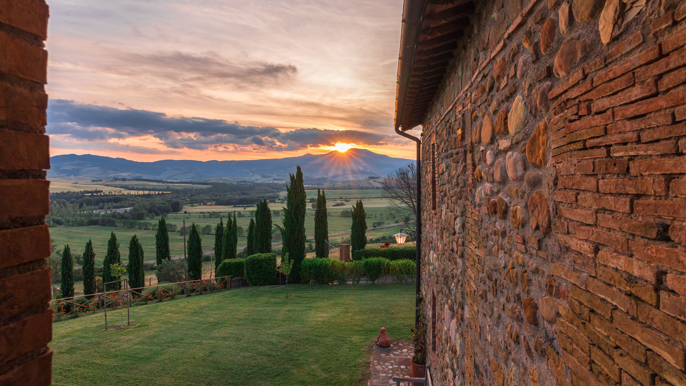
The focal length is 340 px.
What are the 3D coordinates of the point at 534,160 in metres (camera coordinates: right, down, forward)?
(0.92, -0.16, 1.63)

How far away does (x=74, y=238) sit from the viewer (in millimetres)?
50906

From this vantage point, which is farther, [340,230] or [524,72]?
[340,230]

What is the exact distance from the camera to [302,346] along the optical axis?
962 centimetres

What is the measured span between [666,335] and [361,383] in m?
7.60

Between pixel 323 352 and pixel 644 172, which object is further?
pixel 323 352

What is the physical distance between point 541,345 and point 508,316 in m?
0.41

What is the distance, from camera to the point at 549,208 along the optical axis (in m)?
1.50

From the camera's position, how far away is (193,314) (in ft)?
43.0

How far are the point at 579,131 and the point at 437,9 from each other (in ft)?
4.68

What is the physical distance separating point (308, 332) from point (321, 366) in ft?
8.03

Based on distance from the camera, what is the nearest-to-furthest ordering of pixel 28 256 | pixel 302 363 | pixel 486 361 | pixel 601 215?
pixel 28 256
pixel 601 215
pixel 486 361
pixel 302 363

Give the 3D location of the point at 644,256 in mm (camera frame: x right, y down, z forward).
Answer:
(840, 178, 945)

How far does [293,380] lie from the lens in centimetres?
763

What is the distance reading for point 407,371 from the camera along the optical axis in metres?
7.82

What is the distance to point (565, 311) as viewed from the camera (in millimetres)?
1364

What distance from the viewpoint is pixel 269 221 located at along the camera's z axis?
2209 cm

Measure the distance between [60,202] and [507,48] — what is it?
89539mm

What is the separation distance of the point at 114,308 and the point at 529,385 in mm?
18731

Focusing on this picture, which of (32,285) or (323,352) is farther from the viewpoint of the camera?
(323,352)

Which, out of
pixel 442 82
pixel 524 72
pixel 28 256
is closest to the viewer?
pixel 28 256

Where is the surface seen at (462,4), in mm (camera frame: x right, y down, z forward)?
(839, -1326, 2383)

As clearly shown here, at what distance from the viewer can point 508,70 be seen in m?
1.95
